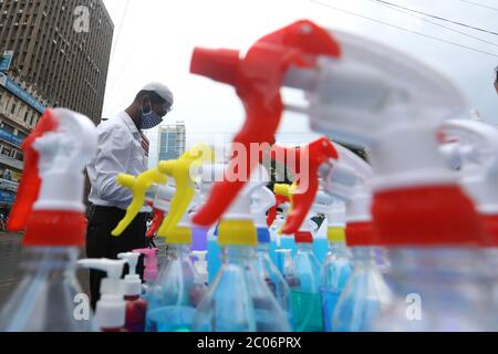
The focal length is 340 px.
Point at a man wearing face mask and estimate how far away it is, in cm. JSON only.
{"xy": [115, 163], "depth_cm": 188.0}
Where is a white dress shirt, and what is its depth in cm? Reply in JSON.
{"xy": [115, 162], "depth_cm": 187.9}
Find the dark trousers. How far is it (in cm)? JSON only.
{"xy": [111, 242], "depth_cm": 184.7}
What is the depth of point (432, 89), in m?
0.63
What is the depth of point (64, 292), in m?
0.76
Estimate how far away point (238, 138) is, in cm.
71.3
